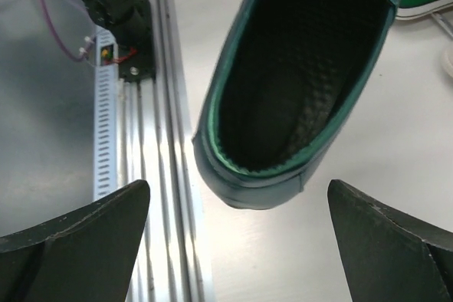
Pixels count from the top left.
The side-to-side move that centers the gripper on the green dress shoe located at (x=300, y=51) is 0.040m right.
